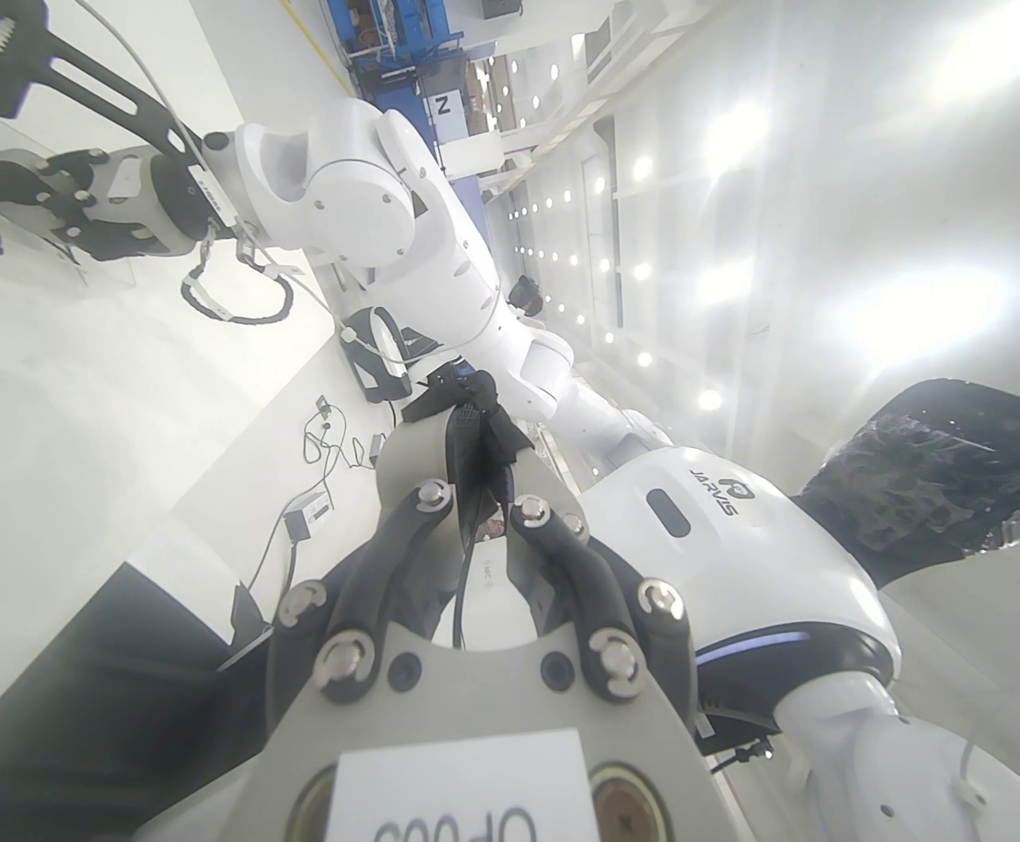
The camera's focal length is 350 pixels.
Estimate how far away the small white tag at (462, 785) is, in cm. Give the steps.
Physical span ≈ 3.5 cm
Opposite edges: (335, 785), (588, 785)
Span in the image = 588 − 335 = 253 px
Depth = focal length × physical span ÷ span in the image = 350 × 3.5 ÷ 253 = 4.8 cm
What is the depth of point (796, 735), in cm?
31.7
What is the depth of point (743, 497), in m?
0.388
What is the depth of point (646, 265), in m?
4.972
